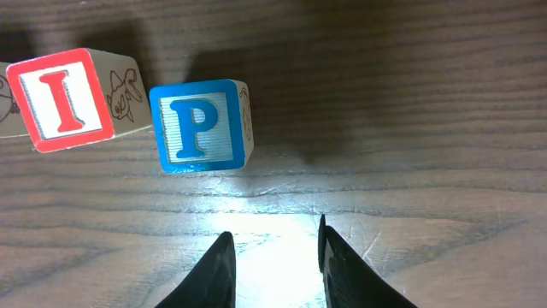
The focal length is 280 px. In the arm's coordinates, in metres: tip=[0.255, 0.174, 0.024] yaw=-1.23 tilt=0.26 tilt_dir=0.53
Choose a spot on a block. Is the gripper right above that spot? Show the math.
Block: pixel (79, 88)
Going straight down, the gripper lands at: (274, 214)
Error right in the picture ≈ -0.063 m
Error up in the picture ≈ 0.056 m
Picture right, in the arm's axes = (cos(yaw), sin(yaw)) = (cos(-1.23), sin(-1.23)) = (0.334, -0.942)
Picture up, in the arm's axes = (-sin(yaw), cos(yaw)) = (0.942, 0.334)
Move = error right × picture right + error up × picture up = -0.063 × (0.334, -0.942) + 0.056 × (0.942, 0.334) = (0.032, 0.078) m
New position = tip + move = (0.255, 0.174) + (0.032, 0.078) = (0.287, 0.252) m
Distance to move = √(0.032² + 0.078²) = 0.084 m
Lined up (within 0.02 m)? 0.084 ≥ 0.02, so no
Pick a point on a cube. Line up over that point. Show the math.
Cube: pixel (12, 124)
Going straight down, the gripper lands at: (274, 214)
Error right in the picture ≈ -0.102 m
Error up in the picture ≈ 0.044 m
Picture right, in the arm's axes = (cos(yaw), sin(yaw)) = (cos(-1.23), sin(-1.23)) = (0.334, -0.942)
Picture up, in the arm's axes = (-sin(yaw), cos(yaw)) = (0.942, 0.334)
Move = error right × picture right + error up × picture up = -0.102 × (0.334, -0.942) + 0.044 × (0.942, 0.334) = (0.007, 0.111) m
New position = tip + move = (0.255, 0.174) + (0.007, 0.111) = (0.262, 0.285) m
Distance to move = √(0.007² + 0.111²) = 0.111 m
Lined up before the move (within 0.02 m)? 0.111 ≥ 0.02, so no
